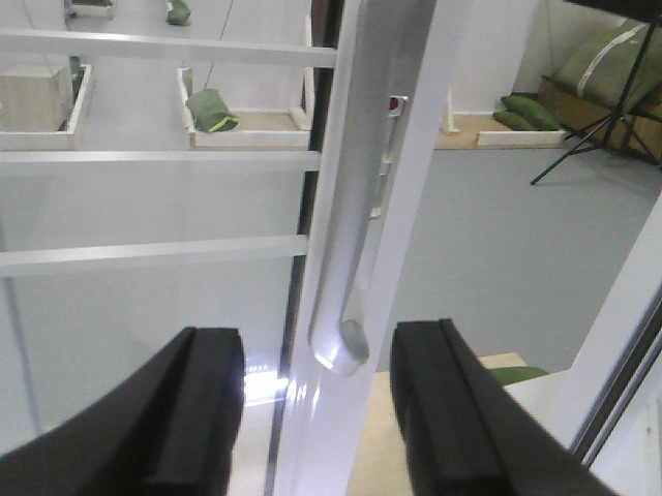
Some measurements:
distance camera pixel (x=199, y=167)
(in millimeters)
337 mm

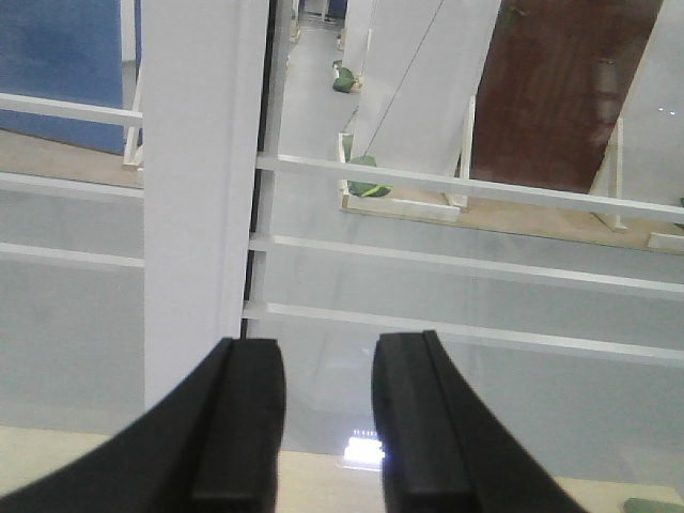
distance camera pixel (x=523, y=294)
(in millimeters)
431 mm

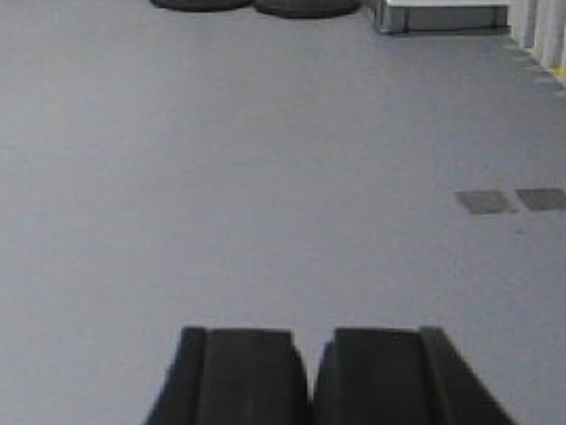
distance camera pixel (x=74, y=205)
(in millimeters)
2304 mm

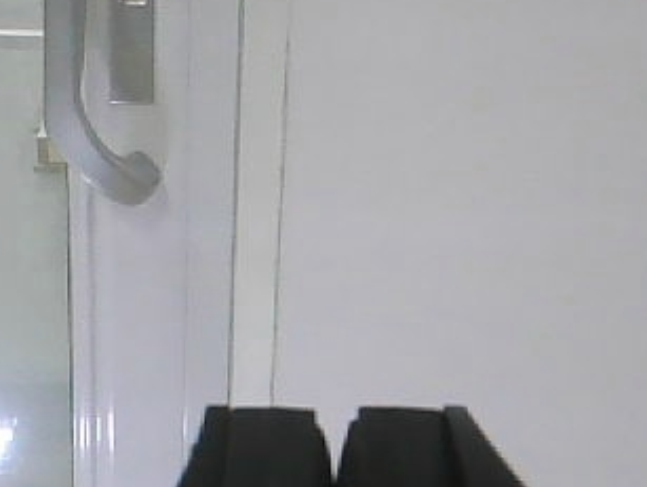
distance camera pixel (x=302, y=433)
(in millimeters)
103 mm

